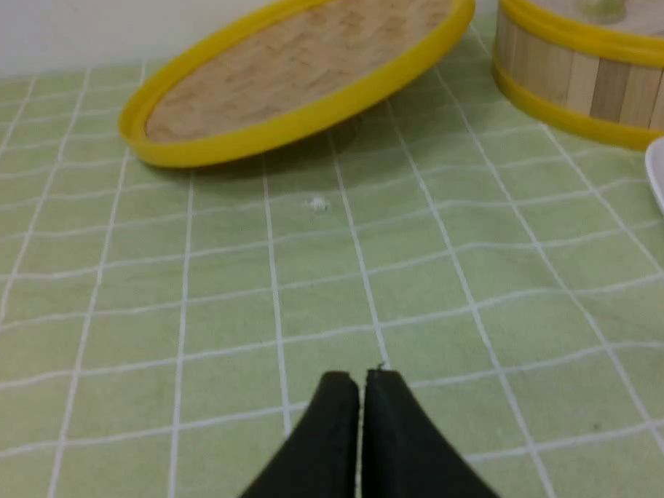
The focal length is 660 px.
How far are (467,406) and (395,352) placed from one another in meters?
0.043

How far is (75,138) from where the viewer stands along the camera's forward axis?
49.0cm

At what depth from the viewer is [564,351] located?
291 millimetres

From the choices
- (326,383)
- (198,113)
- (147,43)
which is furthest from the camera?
(147,43)

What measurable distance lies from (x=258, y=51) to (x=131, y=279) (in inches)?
10.18

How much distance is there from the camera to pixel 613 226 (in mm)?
353

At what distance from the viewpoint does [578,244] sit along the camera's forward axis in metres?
0.346

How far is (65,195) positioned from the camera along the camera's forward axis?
0.432m

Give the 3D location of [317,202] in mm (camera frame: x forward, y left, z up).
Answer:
(399, 9, 28)

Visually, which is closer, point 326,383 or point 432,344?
point 326,383

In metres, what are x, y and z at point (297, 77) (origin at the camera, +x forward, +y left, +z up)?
(0.494, 0.026, 0.128)

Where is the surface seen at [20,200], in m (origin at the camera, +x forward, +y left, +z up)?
(0.432, 0.201, 0.031)

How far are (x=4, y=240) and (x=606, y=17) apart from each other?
443mm

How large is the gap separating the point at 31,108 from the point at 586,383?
46.4cm

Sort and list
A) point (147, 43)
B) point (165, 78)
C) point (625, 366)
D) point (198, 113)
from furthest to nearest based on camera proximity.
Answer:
point (147, 43), point (165, 78), point (198, 113), point (625, 366)

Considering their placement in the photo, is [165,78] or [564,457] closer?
[564,457]

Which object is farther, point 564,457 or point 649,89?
point 649,89

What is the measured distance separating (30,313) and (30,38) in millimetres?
324

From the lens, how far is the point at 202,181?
1.408 feet

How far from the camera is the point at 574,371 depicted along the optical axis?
282mm

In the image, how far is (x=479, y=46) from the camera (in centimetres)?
54.2

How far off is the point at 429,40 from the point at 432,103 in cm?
11.0

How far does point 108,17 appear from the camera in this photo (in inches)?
22.25
